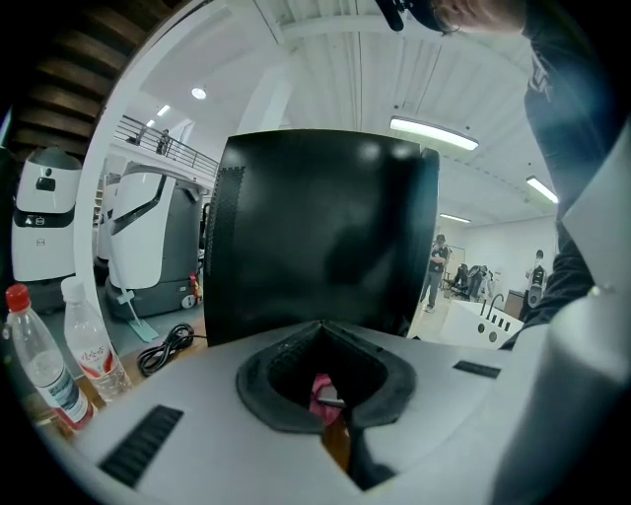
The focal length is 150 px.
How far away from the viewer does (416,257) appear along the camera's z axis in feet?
0.673

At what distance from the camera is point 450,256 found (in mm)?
2700

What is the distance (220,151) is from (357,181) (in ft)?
26.830

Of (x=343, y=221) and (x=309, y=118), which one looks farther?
(x=309, y=118)

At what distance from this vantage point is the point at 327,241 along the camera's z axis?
21.7 cm

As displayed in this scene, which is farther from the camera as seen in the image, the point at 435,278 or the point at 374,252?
the point at 435,278

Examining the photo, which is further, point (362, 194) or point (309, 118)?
point (309, 118)

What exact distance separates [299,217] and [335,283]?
114 millimetres

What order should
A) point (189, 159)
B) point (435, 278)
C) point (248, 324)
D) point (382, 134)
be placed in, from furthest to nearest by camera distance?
point (189, 159), point (435, 278), point (382, 134), point (248, 324)

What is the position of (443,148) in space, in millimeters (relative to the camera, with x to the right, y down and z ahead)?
(2125, -1705, 1786)

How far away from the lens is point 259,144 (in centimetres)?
22.3

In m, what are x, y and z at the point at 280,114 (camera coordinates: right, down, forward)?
(-0.337, -1.215, 1.060)

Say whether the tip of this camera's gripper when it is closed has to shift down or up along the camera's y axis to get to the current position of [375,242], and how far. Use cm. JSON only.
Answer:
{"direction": "up", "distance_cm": 6.3}

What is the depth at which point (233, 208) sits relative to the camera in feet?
0.793

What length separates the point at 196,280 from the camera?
1.083 metres

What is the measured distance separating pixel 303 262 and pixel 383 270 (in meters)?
0.121

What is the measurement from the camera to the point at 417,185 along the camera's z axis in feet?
0.631

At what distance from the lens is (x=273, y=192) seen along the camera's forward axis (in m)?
0.225

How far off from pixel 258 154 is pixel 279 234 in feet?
0.487

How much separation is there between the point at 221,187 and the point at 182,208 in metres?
1.100

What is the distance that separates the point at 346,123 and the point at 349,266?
8.968 ft

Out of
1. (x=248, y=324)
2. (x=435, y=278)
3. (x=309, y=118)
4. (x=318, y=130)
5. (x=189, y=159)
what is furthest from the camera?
(x=189, y=159)

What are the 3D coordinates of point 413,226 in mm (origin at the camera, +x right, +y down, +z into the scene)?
(144, -34, 200)

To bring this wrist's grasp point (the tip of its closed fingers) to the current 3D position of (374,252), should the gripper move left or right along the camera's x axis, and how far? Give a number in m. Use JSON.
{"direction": "right", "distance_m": 0.074}

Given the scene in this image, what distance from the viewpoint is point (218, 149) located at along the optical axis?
207.50 inches

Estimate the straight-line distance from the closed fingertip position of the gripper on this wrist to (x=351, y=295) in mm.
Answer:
119

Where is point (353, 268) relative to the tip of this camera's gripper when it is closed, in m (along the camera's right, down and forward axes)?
(0.045, -0.024, 0.106)
